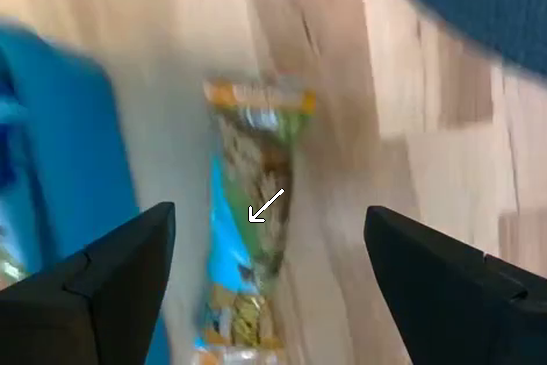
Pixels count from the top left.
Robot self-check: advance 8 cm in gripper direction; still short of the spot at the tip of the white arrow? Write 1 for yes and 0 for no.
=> 0
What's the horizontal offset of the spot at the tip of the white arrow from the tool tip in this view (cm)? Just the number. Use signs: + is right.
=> -0.8
